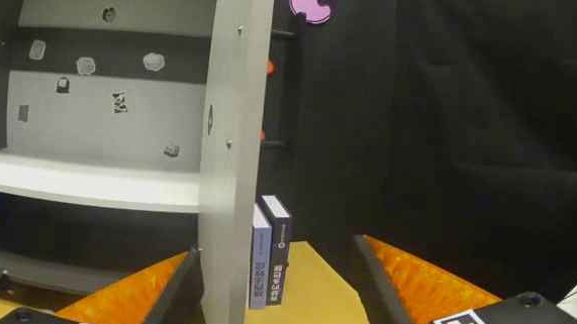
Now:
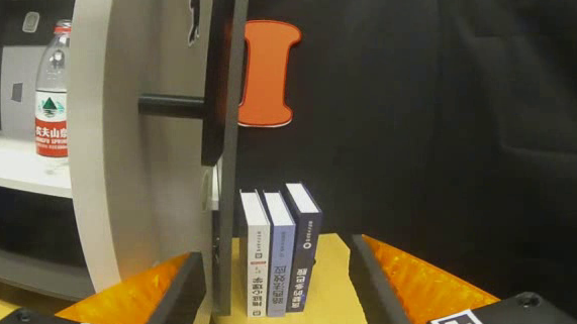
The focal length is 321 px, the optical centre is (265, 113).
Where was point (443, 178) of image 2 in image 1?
[401, 191]
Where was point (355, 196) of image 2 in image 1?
[321, 208]
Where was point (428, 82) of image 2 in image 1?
[387, 106]
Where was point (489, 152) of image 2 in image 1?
[443, 167]
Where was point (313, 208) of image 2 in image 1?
[285, 214]
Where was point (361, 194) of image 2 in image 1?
[327, 206]
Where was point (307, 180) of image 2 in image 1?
[280, 192]
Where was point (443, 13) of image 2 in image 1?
[402, 43]
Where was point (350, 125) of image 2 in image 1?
[315, 145]
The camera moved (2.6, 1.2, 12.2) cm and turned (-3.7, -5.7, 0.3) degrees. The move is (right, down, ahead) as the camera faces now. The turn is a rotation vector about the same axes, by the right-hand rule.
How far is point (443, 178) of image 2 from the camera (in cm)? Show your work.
Same point in image 1: (401, 191)
Lens distortion: too large to triangulate
Estimated depth ≈ 97.5 cm
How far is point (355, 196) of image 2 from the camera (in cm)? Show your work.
Same point in image 1: (321, 208)
Lens distortion: too large to triangulate
Estimated depth ≈ 97.1 cm
